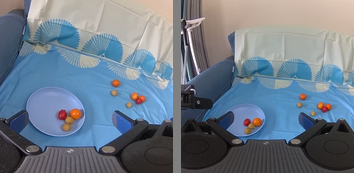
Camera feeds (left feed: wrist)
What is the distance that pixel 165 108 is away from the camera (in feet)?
2.13

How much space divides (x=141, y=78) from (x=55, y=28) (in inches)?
23.73

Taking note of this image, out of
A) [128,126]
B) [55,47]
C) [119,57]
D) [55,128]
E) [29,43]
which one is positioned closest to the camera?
[128,126]

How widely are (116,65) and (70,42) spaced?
1.034 feet

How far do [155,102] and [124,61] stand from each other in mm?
330

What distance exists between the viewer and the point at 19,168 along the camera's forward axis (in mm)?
43

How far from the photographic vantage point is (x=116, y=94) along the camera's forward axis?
594mm

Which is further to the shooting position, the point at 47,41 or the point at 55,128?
the point at 47,41

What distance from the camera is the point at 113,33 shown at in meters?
0.70

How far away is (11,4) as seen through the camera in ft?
2.08

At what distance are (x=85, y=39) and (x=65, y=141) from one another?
1.789 feet

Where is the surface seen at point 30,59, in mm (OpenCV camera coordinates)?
(-258, -127, 550)

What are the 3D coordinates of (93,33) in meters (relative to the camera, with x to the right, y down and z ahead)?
(0.043, -0.292, 0.679)

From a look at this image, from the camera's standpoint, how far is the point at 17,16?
55.1 centimetres

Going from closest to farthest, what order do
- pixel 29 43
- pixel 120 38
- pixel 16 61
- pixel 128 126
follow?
pixel 128 126 < pixel 16 61 < pixel 29 43 < pixel 120 38

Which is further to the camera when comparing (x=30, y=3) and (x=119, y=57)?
(x=119, y=57)

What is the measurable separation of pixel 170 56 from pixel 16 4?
120.1 cm

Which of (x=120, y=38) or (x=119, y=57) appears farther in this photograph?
(x=119, y=57)

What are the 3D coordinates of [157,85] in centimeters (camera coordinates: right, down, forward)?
(49.2, 0.1, 79.5)

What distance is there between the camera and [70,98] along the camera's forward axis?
470 millimetres

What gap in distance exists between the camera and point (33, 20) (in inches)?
21.97

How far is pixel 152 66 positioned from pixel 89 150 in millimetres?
921

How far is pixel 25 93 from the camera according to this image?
421 mm
